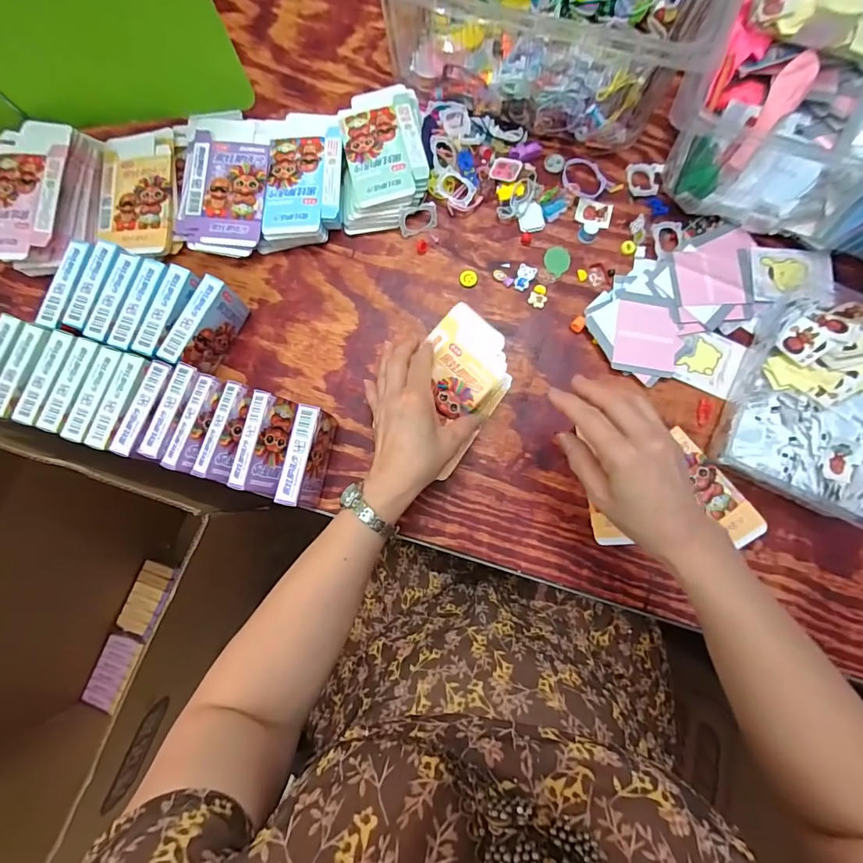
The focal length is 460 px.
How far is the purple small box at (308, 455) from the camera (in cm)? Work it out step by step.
Edge pixels: (319, 408), (293, 506)
True size ~ 9.8 cm
Apparent size = sqrt((319 - 293)**2 + (506 - 408)**2) = 101 px
Distance from the camera = focal length * true size / apparent size = 460 * 9.8 / 101 = 44.6 cm
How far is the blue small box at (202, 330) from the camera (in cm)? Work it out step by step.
Edge pixels: (220, 280), (168, 363)
True size ~ 10.0 cm
Apparent size = sqrt((220 - 168)**2 + (363 - 280)**2) = 98 px
Distance from the camera = focal length * true size / apparent size = 460 * 10.0 / 98 = 46.9 cm
